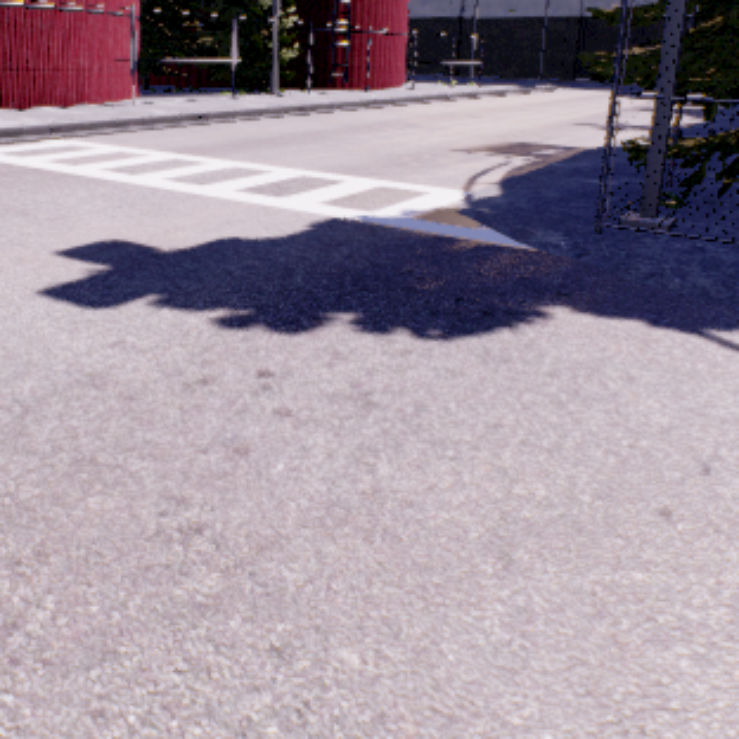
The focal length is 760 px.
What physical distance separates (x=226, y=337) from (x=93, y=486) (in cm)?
195

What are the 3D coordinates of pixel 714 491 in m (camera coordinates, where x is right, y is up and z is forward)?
(1.59, -0.52, 3.95)

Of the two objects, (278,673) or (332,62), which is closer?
(278,673)

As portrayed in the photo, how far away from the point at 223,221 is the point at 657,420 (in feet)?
18.2

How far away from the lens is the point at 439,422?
14.3 ft

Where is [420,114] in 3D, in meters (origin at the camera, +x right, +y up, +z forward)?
(1.70, 8.65, 24.75)

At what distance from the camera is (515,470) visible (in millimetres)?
3974

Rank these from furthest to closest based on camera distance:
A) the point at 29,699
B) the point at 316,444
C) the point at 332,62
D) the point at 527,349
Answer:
the point at 332,62 > the point at 527,349 > the point at 316,444 > the point at 29,699

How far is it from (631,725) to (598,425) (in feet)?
6.73

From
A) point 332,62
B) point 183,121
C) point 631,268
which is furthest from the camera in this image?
point 332,62

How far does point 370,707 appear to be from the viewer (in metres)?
2.60

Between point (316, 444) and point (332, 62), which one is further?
point (332, 62)

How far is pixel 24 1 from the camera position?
761 inches

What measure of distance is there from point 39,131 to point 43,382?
1280 centimetres

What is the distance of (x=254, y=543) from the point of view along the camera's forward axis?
10.7 ft

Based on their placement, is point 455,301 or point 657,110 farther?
point 657,110

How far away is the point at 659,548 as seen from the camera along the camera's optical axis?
3496 millimetres

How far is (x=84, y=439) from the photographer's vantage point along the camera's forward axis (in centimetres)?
389

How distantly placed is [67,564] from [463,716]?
5.05ft

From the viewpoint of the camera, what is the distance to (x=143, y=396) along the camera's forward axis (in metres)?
4.37

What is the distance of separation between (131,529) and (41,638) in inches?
25.1

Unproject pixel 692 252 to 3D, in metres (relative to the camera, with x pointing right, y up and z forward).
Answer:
(3.20, 1.25, 7.91)

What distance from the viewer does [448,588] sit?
10.3 feet
